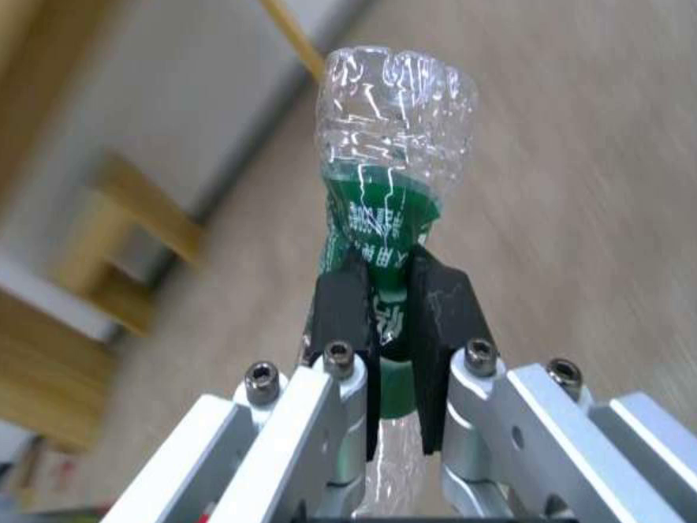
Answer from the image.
[request] Compare the depth of the point at [233, 92] and the point at [242, 312]. Which is farther?
A) the point at [233, 92]
B) the point at [242, 312]
[reply] A
[request] Compare the depth of the point at [688, 406] and the point at [117, 50]. Which is farther?
A) the point at [688, 406]
B) the point at [117, 50]
[reply] B
[request] Compare the depth of the point at [250, 256] and the point at [572, 102]. Which is farther?
A) the point at [572, 102]
B) the point at [250, 256]
[reply] B
[request] Can you estimate how far the point at [117, 50] is from the point at [572, 102]?
A) 291 centimetres
B) 139 centimetres
[reply] B
